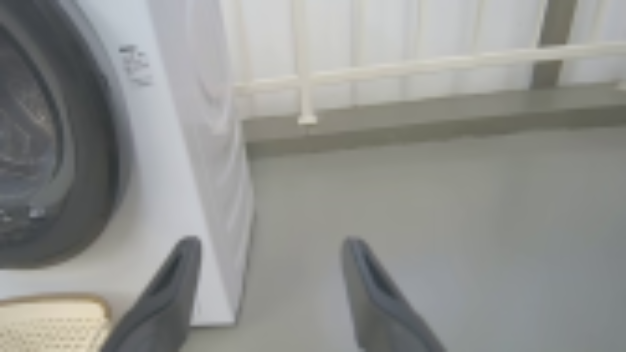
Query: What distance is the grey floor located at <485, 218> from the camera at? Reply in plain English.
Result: It's 89.0 cm away.
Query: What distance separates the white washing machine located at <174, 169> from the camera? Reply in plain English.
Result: About 46.2 cm from the camera.
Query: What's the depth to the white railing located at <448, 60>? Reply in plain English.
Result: Its depth is about 129.0 cm.
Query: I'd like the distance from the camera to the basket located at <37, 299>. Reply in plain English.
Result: The camera is 53.5 cm from the basket located at <37, 299>.
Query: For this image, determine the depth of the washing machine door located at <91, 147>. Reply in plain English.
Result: Its depth is about 39.7 cm.
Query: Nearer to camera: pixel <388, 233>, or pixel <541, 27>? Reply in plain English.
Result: Pixel <388, 233> is closest.
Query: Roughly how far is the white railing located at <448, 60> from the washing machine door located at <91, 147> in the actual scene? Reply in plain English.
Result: I'd say 120.2 cm.
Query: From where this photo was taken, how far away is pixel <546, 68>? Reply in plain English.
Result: I'd estimate 138.7 cm.
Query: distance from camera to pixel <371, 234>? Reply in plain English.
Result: 86.6 cm from the camera.
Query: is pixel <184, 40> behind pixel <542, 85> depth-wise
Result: no
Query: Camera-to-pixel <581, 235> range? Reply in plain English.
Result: 80.8 cm or so.
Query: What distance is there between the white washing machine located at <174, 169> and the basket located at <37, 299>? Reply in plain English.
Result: Estimated: 36.8 cm.
